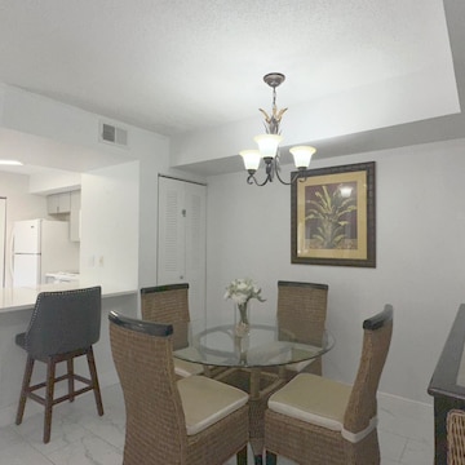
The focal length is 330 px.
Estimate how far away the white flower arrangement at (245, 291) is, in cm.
226.8
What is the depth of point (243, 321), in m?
2.348
